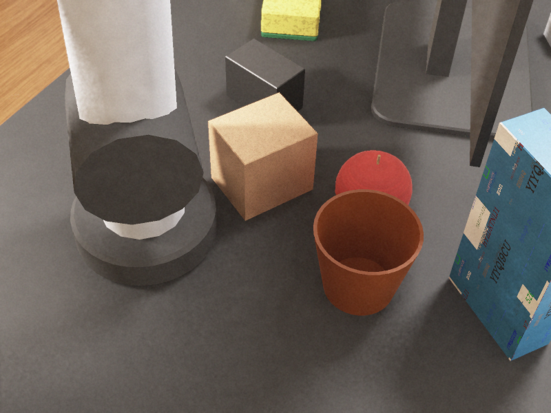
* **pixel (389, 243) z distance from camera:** 67.6cm
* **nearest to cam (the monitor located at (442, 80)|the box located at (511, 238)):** the box
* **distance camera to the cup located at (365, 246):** 69.2cm
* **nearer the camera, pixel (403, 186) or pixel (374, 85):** pixel (403, 186)
